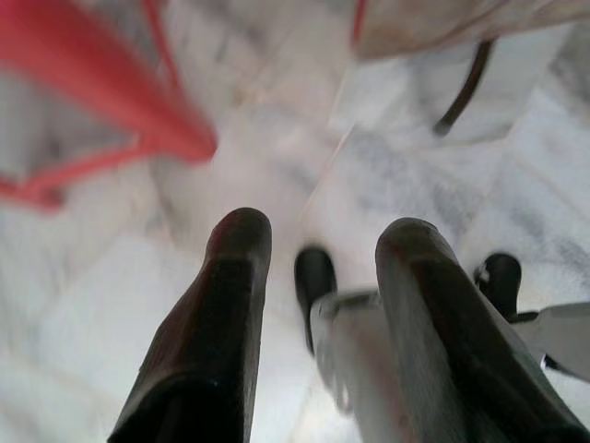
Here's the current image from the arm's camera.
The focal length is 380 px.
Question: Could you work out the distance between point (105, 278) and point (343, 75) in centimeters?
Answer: 55.7 cm

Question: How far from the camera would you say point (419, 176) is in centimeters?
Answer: 65.7 cm

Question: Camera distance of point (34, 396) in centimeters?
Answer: 65.8 cm

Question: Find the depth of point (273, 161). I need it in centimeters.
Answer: 65.6 cm

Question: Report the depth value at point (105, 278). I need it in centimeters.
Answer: 65.6 cm

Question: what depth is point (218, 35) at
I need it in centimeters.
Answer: 65.6 cm

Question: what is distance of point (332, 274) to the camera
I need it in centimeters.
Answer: 63.9 cm

